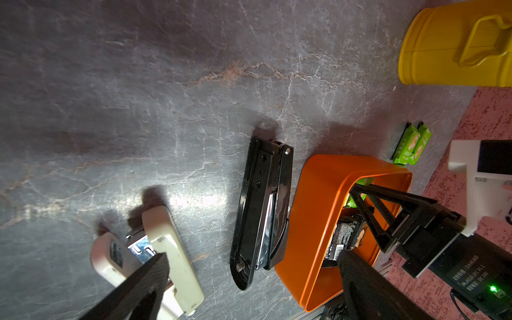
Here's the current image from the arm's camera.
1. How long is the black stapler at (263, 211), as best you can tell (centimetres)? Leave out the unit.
13.7
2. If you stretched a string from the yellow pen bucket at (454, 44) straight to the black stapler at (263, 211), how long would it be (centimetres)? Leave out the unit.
28.0
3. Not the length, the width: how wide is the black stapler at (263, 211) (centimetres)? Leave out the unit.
5.7
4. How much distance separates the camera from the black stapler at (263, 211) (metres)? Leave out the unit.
0.171
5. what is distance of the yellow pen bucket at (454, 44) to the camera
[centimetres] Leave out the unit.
20.6
